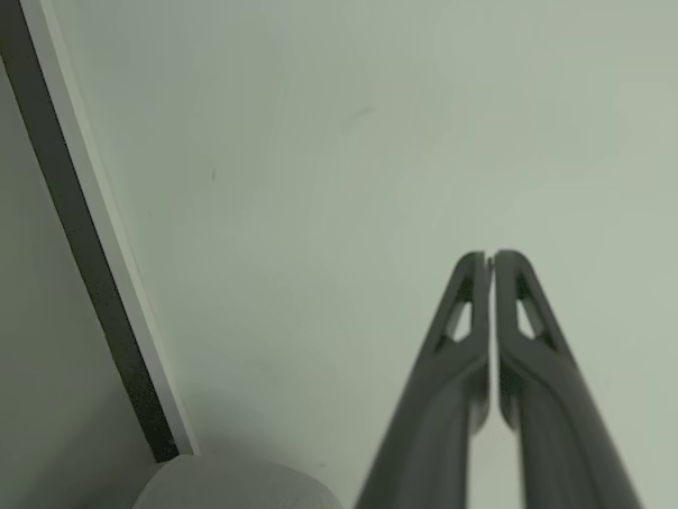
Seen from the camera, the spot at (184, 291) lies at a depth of 78.1 cm.
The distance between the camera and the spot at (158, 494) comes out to 72.6 cm.
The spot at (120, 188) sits 72.0 cm from the camera.
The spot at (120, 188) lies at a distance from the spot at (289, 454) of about 46.3 cm.
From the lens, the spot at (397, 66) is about 56.4 cm away.
